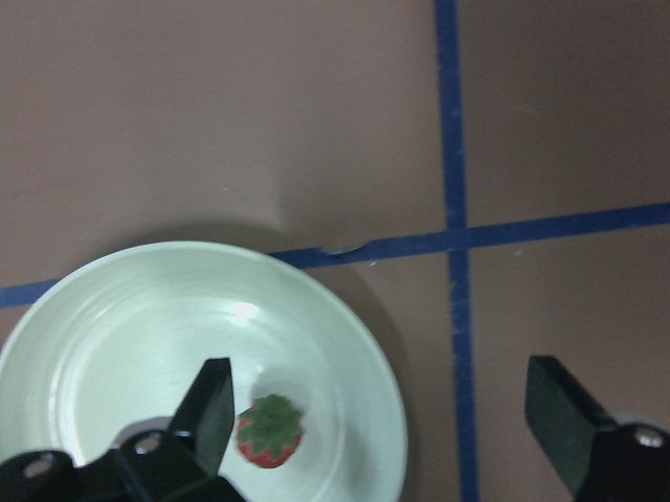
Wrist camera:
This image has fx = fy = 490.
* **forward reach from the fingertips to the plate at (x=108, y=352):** 70 millimeters
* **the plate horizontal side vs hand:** Left
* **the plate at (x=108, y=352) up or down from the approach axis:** Down
